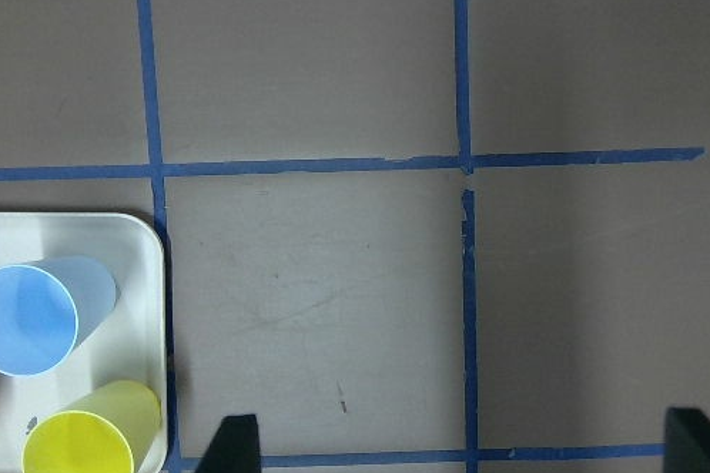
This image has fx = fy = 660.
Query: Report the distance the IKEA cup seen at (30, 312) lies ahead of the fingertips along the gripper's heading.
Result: 0.316 metres
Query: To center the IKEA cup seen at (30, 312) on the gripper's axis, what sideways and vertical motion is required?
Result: left: 0.291 metres, then down: 0.070 metres
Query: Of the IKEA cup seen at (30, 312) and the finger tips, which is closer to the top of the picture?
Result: the IKEA cup seen at (30, 312)
